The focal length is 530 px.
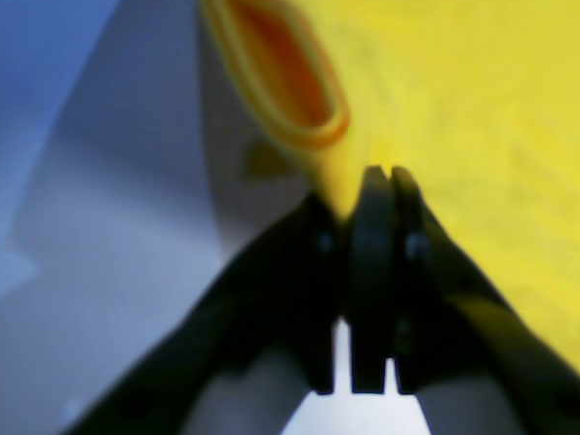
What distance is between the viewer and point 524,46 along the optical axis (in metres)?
0.19

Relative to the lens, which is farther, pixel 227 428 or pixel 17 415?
pixel 17 415

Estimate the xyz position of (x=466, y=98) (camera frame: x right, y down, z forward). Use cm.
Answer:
(6.5, -4.4, 18.8)

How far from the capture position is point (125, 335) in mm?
159

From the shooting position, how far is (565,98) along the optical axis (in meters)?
0.20

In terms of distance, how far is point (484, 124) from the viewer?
19.0 cm

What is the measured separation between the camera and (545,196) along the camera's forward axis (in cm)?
19.6

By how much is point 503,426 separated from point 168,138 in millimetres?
128

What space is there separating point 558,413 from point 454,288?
0.03 meters

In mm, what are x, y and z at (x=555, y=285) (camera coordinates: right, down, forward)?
(106, 27, 198)

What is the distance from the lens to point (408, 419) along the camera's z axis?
0.18 meters

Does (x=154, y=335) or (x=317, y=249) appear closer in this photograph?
(x=317, y=249)

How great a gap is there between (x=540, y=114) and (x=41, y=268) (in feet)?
0.58

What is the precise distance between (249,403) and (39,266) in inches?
3.93

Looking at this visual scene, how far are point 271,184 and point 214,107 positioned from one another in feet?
0.09

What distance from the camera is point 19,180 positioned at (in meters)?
0.15

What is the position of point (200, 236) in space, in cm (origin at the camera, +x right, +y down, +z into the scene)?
(-2.6, 0.6, 16.3)

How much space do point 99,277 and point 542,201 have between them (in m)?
0.16

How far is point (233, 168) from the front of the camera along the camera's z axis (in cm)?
16.5

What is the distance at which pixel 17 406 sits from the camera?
0.15m
